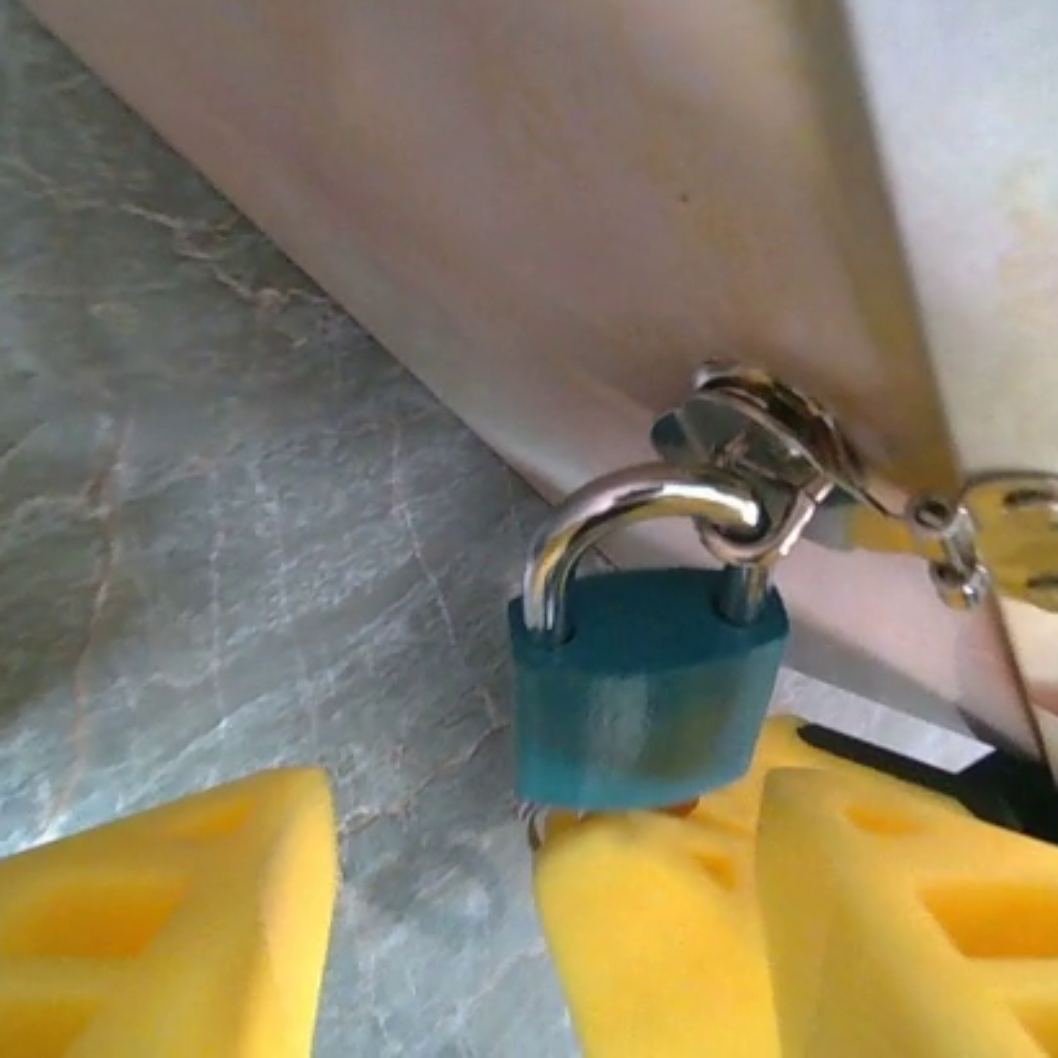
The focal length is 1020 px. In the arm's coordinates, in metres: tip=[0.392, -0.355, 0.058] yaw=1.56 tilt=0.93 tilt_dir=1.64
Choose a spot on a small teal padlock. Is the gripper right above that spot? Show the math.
Small teal padlock: at (648, 685)
Going straight down, the gripper lands at: (259, 665)
Error right in the image ≈ 0.012 m
Error up in the image ≈ 0.009 m
Image right, in the arm's axes = (cos(yaw), sin(yaw)) = (cos(1.56), sin(1.56)) = (0.011, 1.000)
Image up, in the arm's axes = (-sin(yaw), cos(yaw)) = (-1.000, 0.011)
Move = error right × image right + error up × image up = 0.012 × (0.011, 1.000) + 0.009 × (-1.000, 0.011) = (-0.009, 0.012) m
New position = tip + move = (0.392, -0.355) + (-0.009, 0.012) = (0.383, -0.343) m
Distance to move = √((-0.009)² + 0.012²) = 0.015 m
Lined up (within 0.02 m)? 0.015 < 0.02, so yes
